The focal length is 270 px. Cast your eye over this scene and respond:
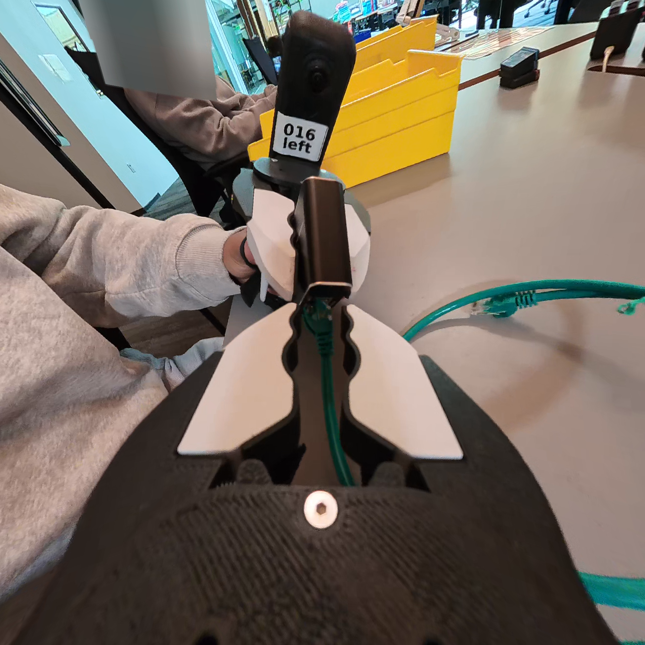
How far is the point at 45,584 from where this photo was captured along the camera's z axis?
188 millimetres

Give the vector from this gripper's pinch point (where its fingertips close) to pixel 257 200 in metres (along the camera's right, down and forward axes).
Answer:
(-0.041, -0.071, 0.026)

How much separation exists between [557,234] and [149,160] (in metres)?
5.14

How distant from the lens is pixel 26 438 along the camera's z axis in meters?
0.21

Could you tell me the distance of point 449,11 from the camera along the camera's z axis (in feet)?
9.97

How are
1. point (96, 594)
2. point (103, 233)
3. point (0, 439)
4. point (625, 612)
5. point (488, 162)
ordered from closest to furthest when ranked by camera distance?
1. point (96, 594)
2. point (625, 612)
3. point (0, 439)
4. point (103, 233)
5. point (488, 162)

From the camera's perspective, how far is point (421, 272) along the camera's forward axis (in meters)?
0.25

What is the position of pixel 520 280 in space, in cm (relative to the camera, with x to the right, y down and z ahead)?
(15.6, -3.3, 21.3)

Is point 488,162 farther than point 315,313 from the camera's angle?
Yes

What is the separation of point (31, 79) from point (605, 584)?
15.060 feet

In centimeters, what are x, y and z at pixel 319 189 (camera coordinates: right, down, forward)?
(-0.1, -6.4, 13.1)

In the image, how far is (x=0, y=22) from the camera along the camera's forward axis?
2471 millimetres

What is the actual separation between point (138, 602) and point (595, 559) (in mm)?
167

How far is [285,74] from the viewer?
174 millimetres

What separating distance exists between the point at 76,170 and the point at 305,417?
87.4 cm

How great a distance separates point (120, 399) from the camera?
28.6cm

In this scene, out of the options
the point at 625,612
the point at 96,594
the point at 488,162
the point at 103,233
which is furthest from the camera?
the point at 488,162

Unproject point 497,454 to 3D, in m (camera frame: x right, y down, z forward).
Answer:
(0.042, 0.032, 0.065)

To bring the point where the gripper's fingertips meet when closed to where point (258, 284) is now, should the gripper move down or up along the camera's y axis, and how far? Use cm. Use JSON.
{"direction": "up", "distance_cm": 2.2}

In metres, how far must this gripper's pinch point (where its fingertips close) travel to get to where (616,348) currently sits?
0.18

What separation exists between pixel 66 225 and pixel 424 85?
0.45 m

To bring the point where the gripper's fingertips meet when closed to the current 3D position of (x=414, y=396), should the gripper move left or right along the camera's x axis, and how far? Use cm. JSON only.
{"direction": "right", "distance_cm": 2.7}

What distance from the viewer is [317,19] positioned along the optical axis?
0.517ft

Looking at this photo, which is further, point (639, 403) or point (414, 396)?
point (639, 403)

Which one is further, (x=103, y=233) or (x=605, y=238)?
(x=103, y=233)

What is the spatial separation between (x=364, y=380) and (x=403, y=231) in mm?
259

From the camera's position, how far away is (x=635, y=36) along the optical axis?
0.46m
